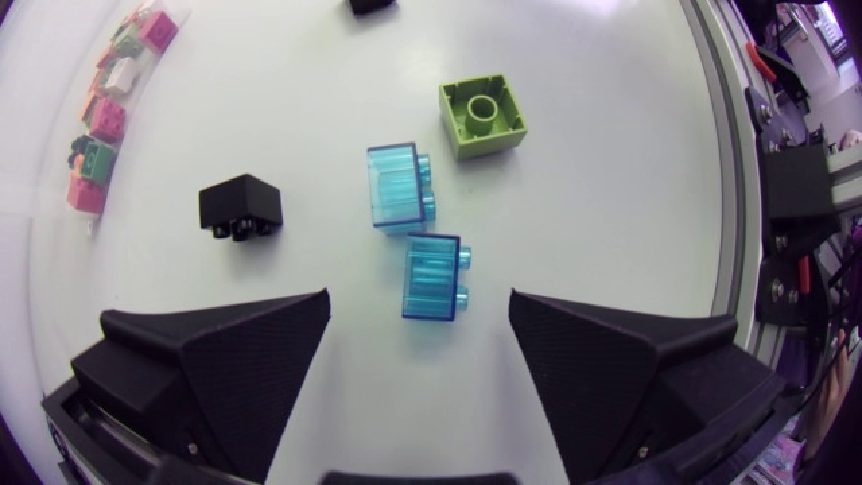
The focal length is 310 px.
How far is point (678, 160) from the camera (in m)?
0.138
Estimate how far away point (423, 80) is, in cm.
15.3
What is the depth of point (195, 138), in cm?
15.9
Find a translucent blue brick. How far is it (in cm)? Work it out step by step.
Position in the image: (438, 256)
Edge pixels: (434, 319), (440, 235)
Span in pixels = sqrt((440 - 434)**2 + (319 - 235)**2) = 84 px
Actual span ~ 3.1 cm
Distance = focal length * actual span / span in pixels = 310 * 3.1 / 84 = 11.4 cm
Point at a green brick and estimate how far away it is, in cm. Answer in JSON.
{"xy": [482, 120], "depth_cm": 12.4}
